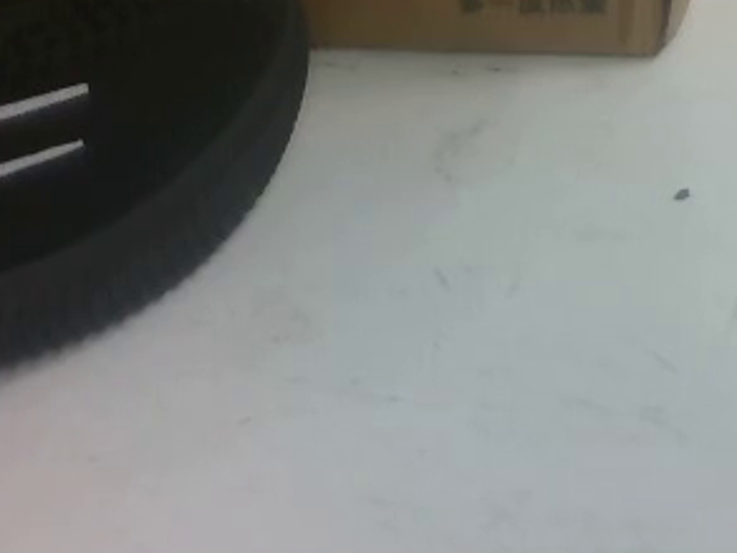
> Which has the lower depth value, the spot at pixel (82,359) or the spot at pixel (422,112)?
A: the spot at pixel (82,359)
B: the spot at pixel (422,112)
A
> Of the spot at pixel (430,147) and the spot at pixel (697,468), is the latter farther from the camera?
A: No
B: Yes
A
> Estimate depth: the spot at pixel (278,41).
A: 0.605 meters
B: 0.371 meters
B
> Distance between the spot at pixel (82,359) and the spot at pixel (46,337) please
0.012 meters
